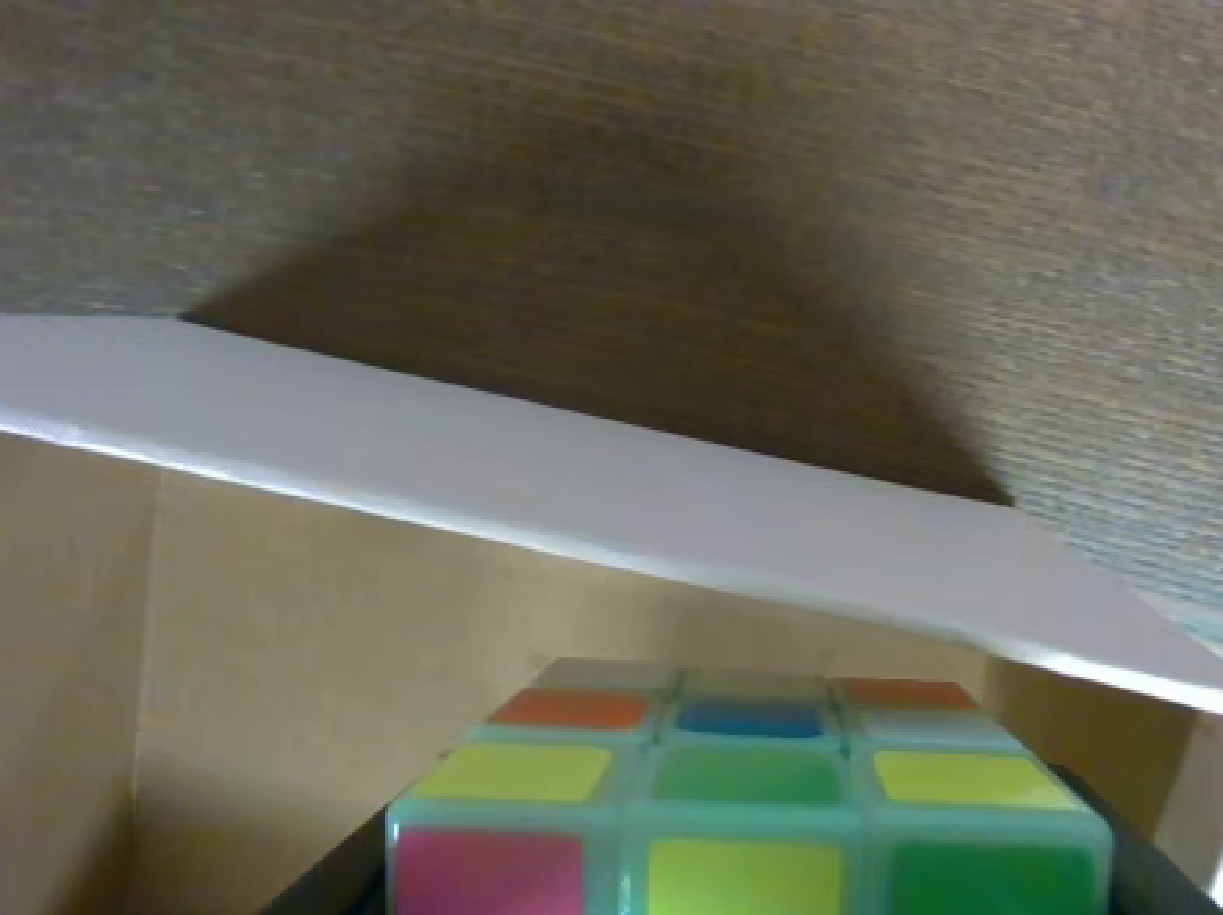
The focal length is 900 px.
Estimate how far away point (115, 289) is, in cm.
19.2
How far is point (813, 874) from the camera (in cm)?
6.8
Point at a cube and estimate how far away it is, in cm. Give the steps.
Location: (983, 835)
Endpoints: (869, 873), (1107, 873)
Span in the image = 1107 - 869 = 238 px
True span ≈ 1.8 cm
Depth = focal length · true span / span in the image = 900 · 1.8 / 238 = 6.8 cm
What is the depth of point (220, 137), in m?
0.185
